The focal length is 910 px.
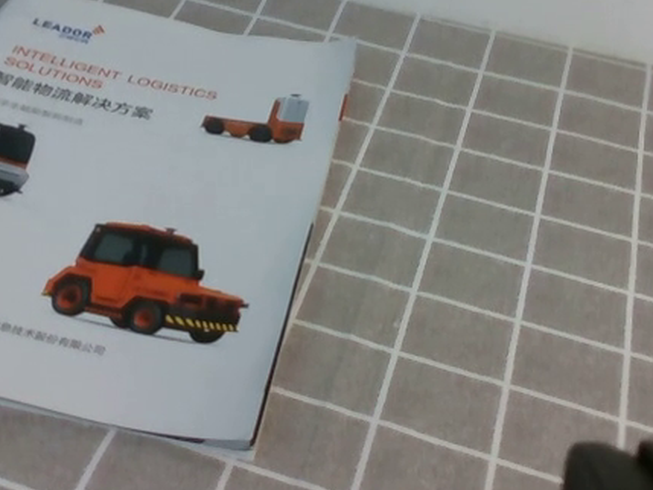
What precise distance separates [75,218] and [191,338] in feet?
0.312

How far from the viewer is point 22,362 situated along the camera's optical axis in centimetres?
37.5

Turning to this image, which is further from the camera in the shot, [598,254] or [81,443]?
[598,254]

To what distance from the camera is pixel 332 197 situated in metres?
0.478

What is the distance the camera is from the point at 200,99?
0.522m

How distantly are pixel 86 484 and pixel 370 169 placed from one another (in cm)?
23.5

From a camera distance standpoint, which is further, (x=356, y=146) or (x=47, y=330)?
(x=356, y=146)

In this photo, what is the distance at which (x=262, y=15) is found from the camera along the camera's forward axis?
59.5 cm

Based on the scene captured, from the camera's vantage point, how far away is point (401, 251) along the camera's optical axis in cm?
45.5

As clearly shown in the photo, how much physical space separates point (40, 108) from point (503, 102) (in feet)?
0.882

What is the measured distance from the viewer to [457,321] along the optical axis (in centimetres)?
42.6

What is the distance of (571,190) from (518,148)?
41mm

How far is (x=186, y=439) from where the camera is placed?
1.180ft

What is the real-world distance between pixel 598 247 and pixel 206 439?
0.754 ft

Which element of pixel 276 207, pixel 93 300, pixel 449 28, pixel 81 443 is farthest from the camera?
pixel 449 28

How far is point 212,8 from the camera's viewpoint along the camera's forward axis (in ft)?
1.955

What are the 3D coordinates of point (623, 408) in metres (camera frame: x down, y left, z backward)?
(0.070, -0.126, -0.402)

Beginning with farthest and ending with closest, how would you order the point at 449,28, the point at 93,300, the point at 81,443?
the point at 449,28
the point at 93,300
the point at 81,443

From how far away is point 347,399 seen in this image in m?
0.385

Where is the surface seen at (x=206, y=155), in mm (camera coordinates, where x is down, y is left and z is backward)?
(-48, 64, -487)

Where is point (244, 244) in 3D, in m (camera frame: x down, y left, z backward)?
(0.000, 0.040, -0.442)

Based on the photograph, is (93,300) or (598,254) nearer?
(93,300)

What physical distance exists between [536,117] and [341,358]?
0.737 ft
